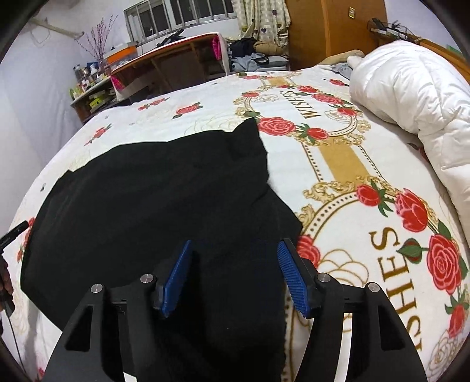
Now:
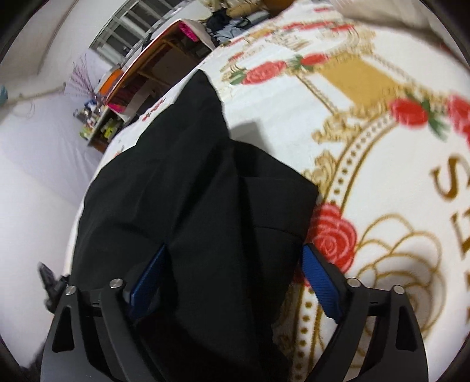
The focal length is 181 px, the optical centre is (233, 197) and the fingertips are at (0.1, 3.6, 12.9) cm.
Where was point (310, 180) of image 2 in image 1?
[298, 219]
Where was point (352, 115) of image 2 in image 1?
[331, 187]
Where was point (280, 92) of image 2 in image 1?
[287, 151]
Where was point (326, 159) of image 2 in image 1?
[309, 209]
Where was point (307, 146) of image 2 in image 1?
[299, 197]
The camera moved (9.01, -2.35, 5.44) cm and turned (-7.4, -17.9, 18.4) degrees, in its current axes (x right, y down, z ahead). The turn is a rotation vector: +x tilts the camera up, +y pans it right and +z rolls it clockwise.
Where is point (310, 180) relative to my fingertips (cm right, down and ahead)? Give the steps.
Match in image 1: (298, 219)
Lens distortion: small
Without the rotation = (298, 219) rotated by (7.4, 17.9, -18.4) degrees = (372, 162)
Disparity in x = 372 - 310 = 62 px
Pixels from centre = 372 - 233 = 139 px
Depth = (focal length * move right - pixels from centre * move ahead) / disparity = (181 * 9.01 - 139 * 5.44) / 62 = (1630.81 - 756.16) / 62 = 874.65 / 62 = 14.1 cm
Right of the camera ~ 6.3 cm
Down from the camera ~ -1.4 cm
Offset = (right, down, depth) - fingertips = (6.3, -1.4, 14.1) - (0.1, 3.6, 12.9) = (6.2, -5.0, 1.2) cm
Between the fingers? no
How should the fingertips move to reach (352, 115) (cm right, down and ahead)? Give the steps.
Match in image 1: (331, 187)
Lens distortion: too large to triangulate
Depth by eye ~ 14.1 cm
Right of the camera ~ 12.1 cm
Down from the camera ~ -8.4 cm
Offset = (right, down, depth) - fingertips = (12.1, -8.4, 14.1) - (0.1, 3.6, 12.9) = (12.0, -12.0, 1.2) cm
Between the fingers? no
